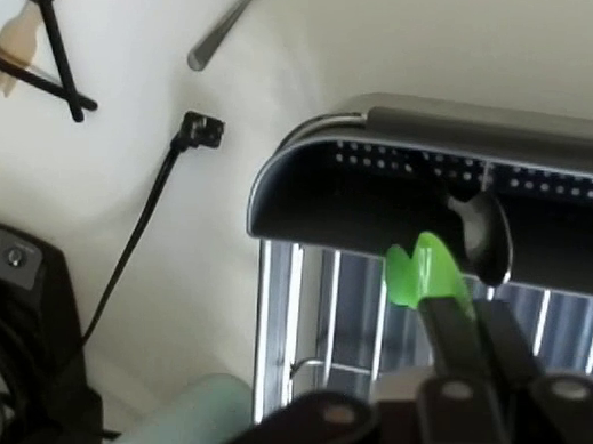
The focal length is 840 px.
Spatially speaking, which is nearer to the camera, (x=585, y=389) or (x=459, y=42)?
(x=585, y=389)

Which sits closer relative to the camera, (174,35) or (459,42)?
(459,42)

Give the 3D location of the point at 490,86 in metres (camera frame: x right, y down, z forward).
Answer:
(0.113, -0.078, 0.487)

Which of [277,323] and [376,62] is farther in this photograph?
[376,62]

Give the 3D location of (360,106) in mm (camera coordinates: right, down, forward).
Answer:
(32, -58, 424)

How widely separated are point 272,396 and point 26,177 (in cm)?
26.4

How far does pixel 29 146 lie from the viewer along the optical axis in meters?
0.61

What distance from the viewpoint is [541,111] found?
481 millimetres

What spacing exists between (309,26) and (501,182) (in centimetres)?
17.7

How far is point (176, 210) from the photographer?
583 mm

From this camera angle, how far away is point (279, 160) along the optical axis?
38.1 centimetres

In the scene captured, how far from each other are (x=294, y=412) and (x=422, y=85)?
0.40 meters

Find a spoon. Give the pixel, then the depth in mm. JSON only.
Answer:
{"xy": [486, 235], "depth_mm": 346}

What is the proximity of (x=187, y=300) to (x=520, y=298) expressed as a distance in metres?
0.24

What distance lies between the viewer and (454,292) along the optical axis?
0.605 ft

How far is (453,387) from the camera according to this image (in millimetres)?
128

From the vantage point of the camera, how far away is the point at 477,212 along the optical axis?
0.35 meters

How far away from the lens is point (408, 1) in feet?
1.61
